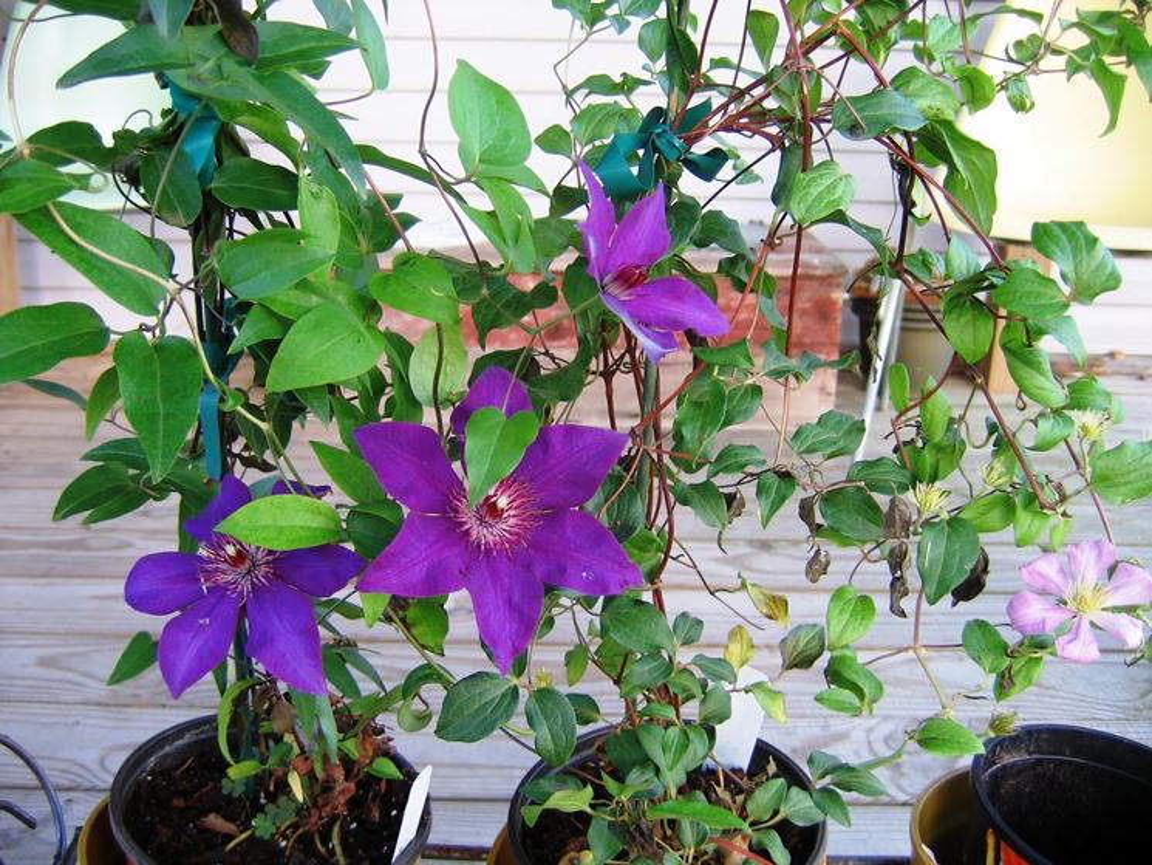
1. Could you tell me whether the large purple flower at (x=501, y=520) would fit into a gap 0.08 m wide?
no
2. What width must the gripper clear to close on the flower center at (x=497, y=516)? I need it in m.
roughly 0.039 m
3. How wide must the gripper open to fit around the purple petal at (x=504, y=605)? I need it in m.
roughly 0.032 m
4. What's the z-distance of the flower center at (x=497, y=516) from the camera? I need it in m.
roughly 0.783 m
